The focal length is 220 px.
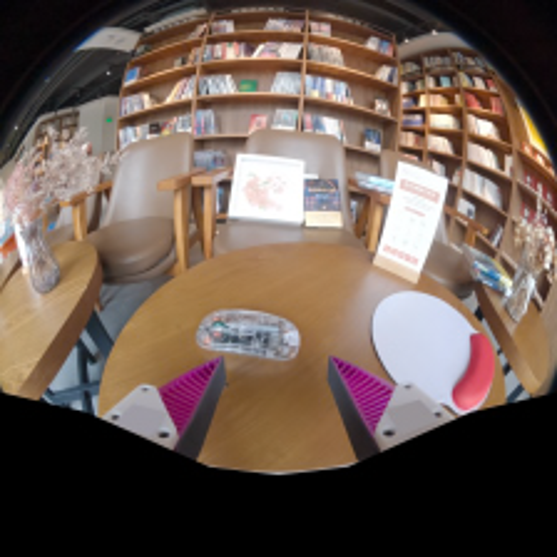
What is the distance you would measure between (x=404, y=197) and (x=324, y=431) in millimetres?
397

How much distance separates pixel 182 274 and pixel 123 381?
0.691ft

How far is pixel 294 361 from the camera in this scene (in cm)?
22.9

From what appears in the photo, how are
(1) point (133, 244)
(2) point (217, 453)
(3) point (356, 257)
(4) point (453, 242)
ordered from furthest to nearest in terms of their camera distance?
(4) point (453, 242) → (1) point (133, 244) → (3) point (356, 257) → (2) point (217, 453)

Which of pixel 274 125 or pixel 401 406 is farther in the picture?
pixel 274 125

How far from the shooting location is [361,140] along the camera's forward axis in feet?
5.617

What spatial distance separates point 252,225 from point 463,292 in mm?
885

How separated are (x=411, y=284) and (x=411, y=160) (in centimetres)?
94.0

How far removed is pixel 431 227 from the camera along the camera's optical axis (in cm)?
32.8

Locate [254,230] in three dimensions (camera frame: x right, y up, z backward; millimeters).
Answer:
(-85, 170, -761)

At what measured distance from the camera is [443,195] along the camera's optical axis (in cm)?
28.5

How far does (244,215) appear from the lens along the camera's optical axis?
0.829 meters

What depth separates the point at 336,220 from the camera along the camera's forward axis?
0.838 m

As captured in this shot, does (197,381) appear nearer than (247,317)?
Yes

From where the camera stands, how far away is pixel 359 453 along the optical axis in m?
0.068

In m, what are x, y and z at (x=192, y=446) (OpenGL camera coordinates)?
(-0.038, -0.075, -0.068)

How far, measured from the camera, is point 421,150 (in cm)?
225.4

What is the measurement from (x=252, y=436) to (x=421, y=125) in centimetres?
368.4

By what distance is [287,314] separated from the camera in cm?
29.0

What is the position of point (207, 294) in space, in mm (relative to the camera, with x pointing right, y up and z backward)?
(-105, -25, -309)

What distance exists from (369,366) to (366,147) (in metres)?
2.018

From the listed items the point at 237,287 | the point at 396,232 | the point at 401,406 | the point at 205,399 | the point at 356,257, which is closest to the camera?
the point at 401,406
